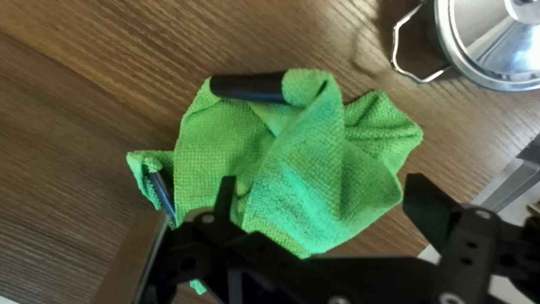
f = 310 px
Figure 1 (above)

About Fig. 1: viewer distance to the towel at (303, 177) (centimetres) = 13
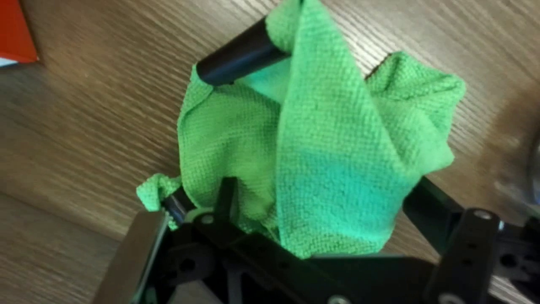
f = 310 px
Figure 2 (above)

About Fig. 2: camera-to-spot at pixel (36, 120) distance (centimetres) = 15
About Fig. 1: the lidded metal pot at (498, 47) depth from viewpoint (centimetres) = 15
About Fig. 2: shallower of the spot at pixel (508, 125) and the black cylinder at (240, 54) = black cylinder at (240, 54)
